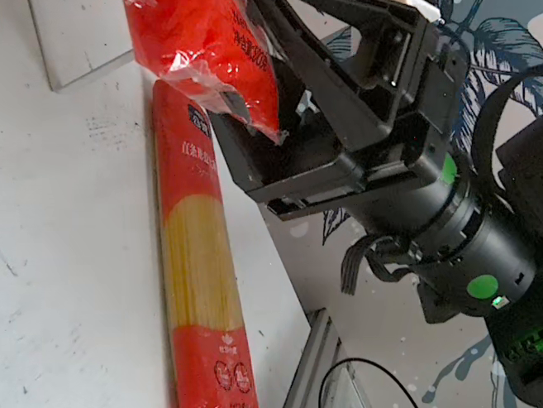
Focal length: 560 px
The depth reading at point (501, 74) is 630 millimetres.
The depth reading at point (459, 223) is 258 millimetres.
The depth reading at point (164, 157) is 466 millimetres.
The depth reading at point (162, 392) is 392 millimetres.
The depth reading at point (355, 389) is 753 millimetres.
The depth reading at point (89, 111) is 418 millimetres.
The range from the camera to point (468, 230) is 265 millimetres.
